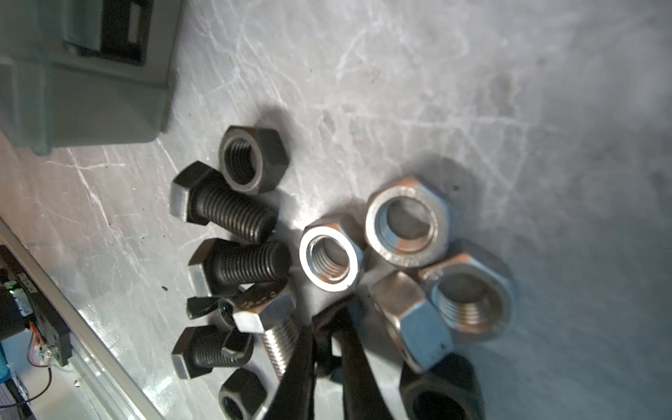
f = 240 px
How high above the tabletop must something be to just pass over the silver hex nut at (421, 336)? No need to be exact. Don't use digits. One inch.
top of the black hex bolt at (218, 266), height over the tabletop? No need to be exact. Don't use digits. One inch.
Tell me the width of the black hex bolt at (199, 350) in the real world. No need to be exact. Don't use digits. One inch.
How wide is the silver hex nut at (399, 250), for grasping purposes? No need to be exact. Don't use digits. One inch.
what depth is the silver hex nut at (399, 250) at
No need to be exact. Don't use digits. Three inches.
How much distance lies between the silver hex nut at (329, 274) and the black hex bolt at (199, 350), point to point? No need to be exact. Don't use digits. Four inches.
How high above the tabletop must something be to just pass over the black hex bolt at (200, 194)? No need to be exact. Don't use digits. One inch.
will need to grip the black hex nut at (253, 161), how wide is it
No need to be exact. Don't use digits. One inch.
